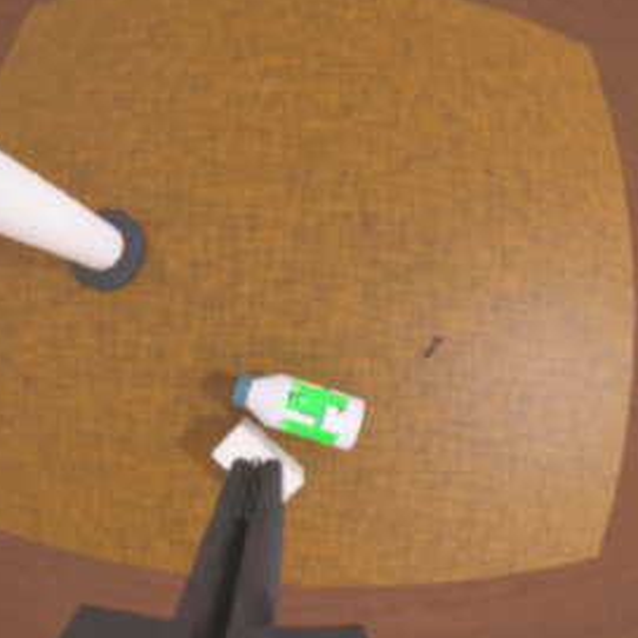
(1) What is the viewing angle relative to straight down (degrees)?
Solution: 6
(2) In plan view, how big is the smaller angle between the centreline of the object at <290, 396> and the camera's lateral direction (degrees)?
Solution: 18
